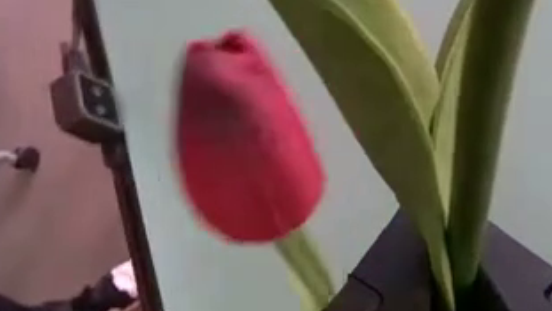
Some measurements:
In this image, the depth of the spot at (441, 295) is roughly 78 millimeters.
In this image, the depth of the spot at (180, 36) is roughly 528 millimeters.
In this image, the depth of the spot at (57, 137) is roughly 1699 millimeters.
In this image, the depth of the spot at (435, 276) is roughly 75 millimeters.
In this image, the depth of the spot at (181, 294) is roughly 453 millimeters.
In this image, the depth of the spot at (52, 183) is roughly 1660 millimeters.
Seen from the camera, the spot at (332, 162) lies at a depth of 437 millimeters.
